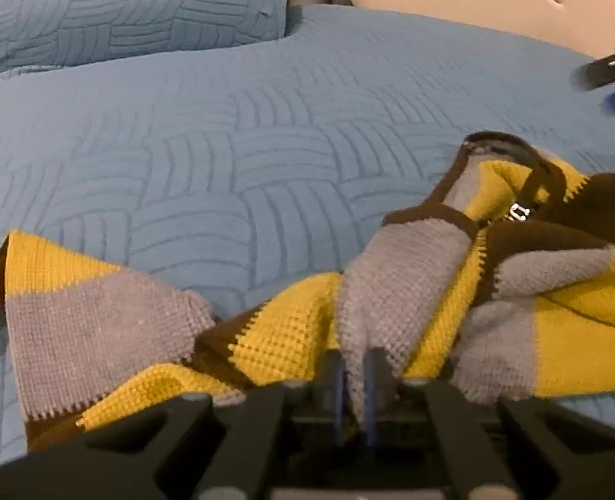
The spot at (x=501, y=360) sits 0.157 meters from the camera.
The Euclidean distance from the spot at (x=248, y=419) to the spot at (x=501, y=360) measures 0.110 meters.
Behind the spot at (x=59, y=374), at a greater camera distance, sits the spot at (x=314, y=241), by 0.082 meters.
The spot at (x=118, y=462) lies at roughly 0.068 meters from the camera.
The distance of the spot at (x=143, y=461) from the spot at (x=314, y=241) is about 0.160 meters.
From where the picture was taken, the spot at (x=248, y=419) is about 0.085 meters away.
The spot at (x=547, y=459) sits 0.064 meters from the camera.
